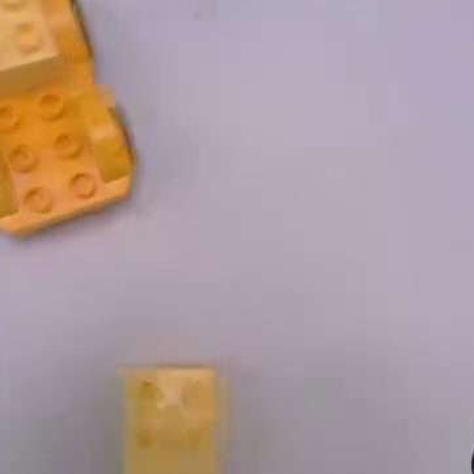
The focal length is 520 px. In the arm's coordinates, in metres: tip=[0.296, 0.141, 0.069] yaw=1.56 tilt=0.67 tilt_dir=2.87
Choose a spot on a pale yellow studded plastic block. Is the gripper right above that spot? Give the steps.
Pale yellow studded plastic block: pixel (174, 405)
Spot straight below the gripper: (176, 404)
Offset right in the image ~ -0.001 m
Offset up in the image ~ -0.001 m
Image right, in the arm's axes = (cos(yaw), sin(yaw)) = (cos(1.56), sin(1.56)) = (0.011, 1.000)
Image up, in the arm's axes = (-sin(yaw), cos(yaw)) = (-1.000, 0.011)
Move = offset right * image right + offset up * image up = -0.001 * (0.011, 1.000) + (-0.001) * (-1.000, 0.011) = (0.001, -0.001) m
New position = tip + move = (0.296, 0.141) + (0.001, -0.001) = (0.297, 0.140) m
Distance to move = sqrt(0.001**2 + (-0.001)**2) = 0.001 m
Lined up (within 0.02 m)? 0.001 < 0.02, so yes
